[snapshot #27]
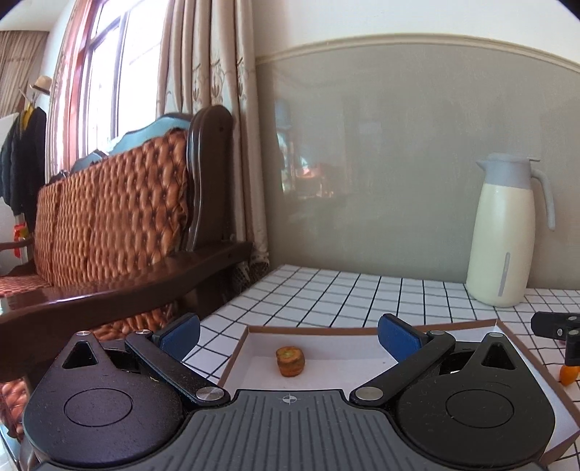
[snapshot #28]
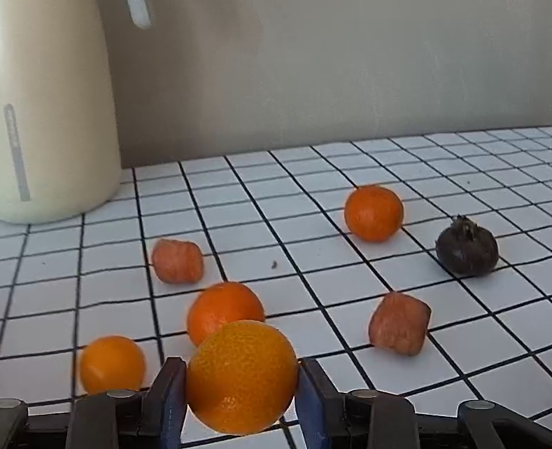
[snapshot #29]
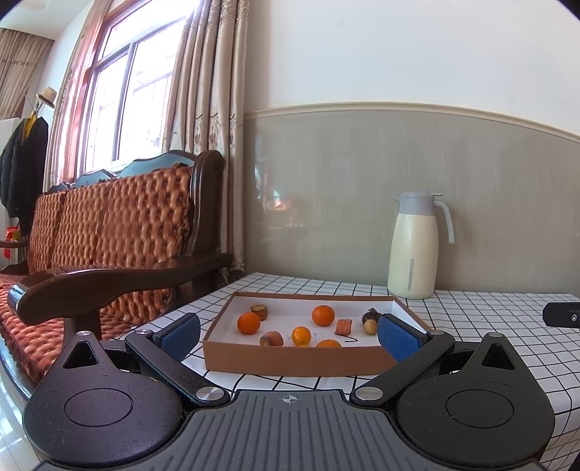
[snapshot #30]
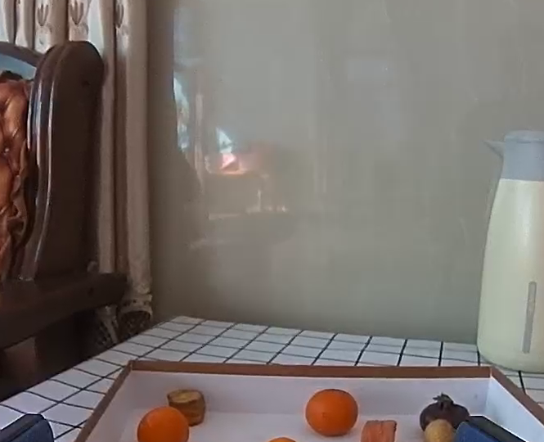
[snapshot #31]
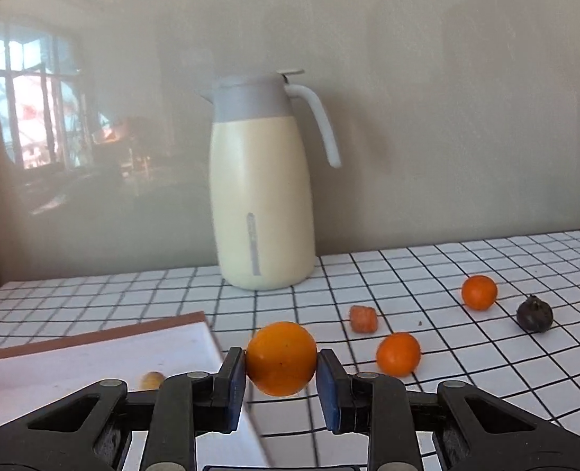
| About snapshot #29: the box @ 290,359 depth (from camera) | 337 mm. |
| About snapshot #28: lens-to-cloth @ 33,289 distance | 328 mm. |
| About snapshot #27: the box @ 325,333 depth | 310 mm. |
